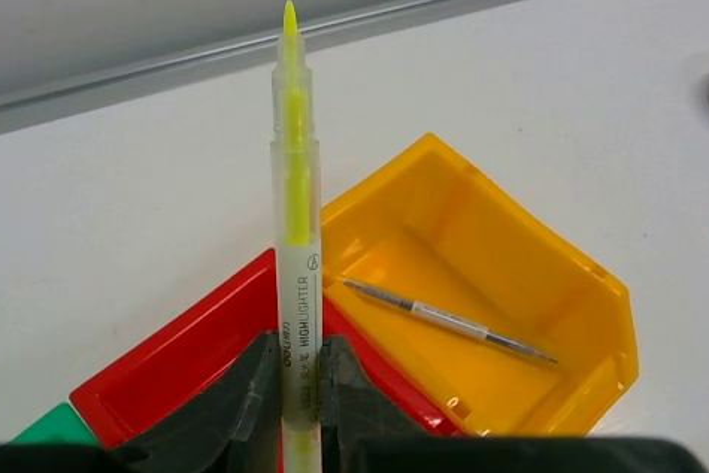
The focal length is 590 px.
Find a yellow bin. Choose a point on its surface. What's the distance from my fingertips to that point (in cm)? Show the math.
Where the fingertips would meet: pixel (299, 346), depth: about 14.9 cm
Yellow bin: pixel (427, 230), depth: about 37.9 cm
Forward = object depth - fingertip depth = 37.9 - 14.9 = 23.0 cm
Right of the fingertips: about 7.4 cm
Down from the fingertips: about -5.0 cm
Straight-line distance = sqrt(forward^2 + right^2 + down^2) = sqrt(23.0^2 + 7.4^2 + (-5.0)^2) = 24.7 cm
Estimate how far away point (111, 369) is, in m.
0.258
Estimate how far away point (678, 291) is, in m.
0.387
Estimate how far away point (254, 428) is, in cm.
9.0
